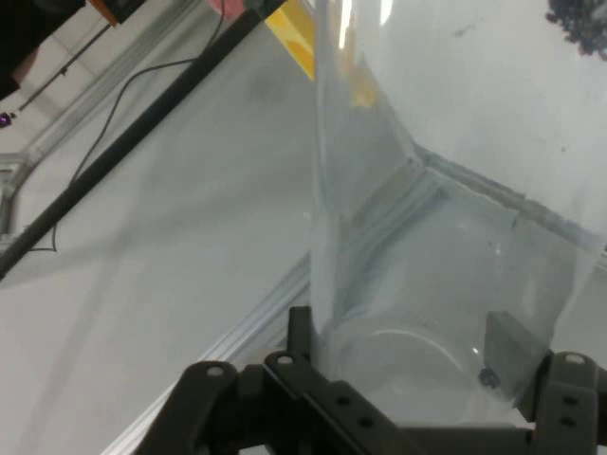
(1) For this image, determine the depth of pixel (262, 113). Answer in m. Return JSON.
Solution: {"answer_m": 1.75}
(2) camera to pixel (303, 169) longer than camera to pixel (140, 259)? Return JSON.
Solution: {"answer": false}
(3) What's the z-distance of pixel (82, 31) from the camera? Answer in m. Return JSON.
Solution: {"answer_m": 3.58}
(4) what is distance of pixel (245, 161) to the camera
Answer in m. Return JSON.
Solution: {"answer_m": 1.61}
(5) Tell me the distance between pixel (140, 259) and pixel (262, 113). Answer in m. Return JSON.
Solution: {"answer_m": 0.56}
